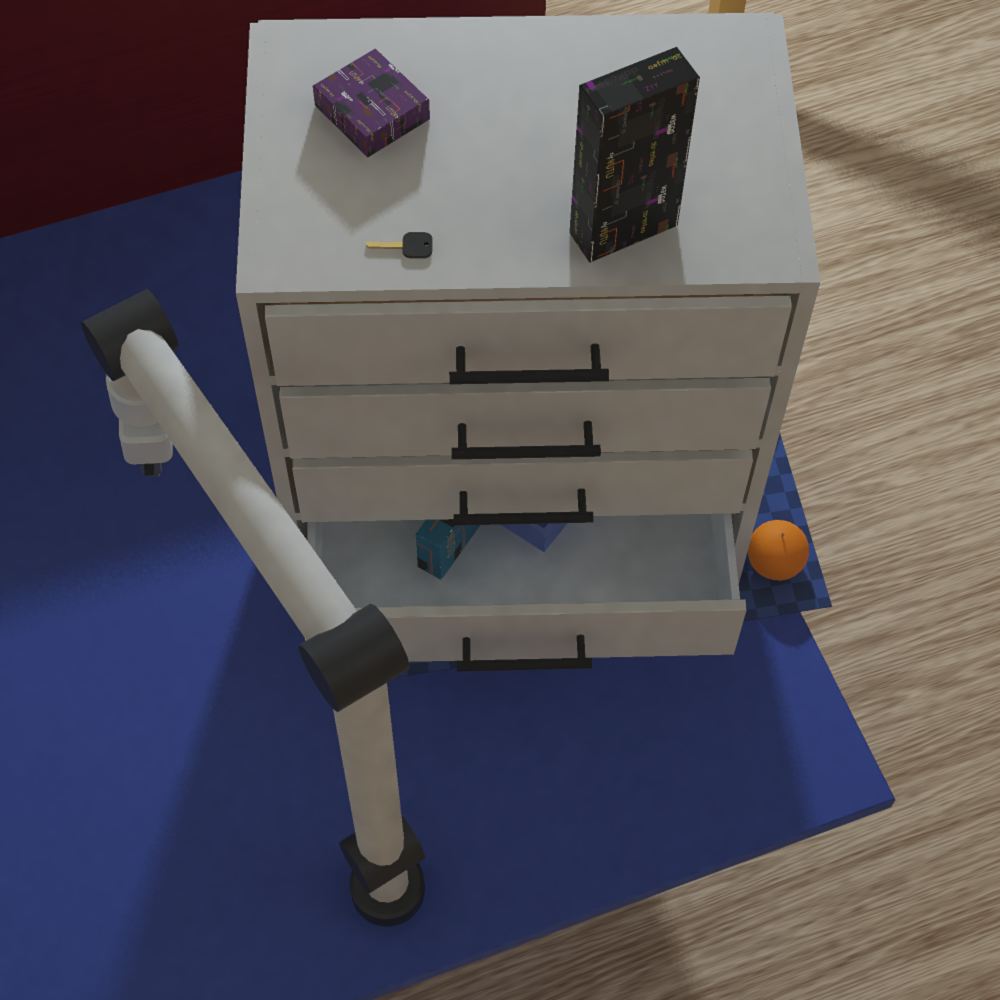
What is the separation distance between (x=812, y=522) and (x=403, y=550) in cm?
111.3

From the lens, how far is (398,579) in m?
1.925

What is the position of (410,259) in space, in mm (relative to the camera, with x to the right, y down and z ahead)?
(-75, -201, 1516)

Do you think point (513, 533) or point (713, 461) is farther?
point (513, 533)

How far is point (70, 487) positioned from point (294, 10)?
0.630 metres

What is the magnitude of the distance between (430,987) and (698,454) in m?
1.097

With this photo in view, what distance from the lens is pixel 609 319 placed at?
152.5 centimetres

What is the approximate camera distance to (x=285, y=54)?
1627 mm

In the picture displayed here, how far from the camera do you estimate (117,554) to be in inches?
82.68

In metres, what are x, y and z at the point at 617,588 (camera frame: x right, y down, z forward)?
(0.124, 0.094, 1.922)

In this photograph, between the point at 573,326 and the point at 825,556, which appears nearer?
the point at 573,326

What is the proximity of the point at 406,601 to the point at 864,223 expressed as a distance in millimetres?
1576

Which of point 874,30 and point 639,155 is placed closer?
point 639,155

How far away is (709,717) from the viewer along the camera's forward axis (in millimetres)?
2006

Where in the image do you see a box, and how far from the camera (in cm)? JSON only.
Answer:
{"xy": [371, 102], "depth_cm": 156.5}

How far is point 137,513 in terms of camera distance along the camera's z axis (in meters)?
2.127

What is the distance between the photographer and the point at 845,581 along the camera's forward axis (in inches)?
111.37

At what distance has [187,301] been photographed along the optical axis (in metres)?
2.277
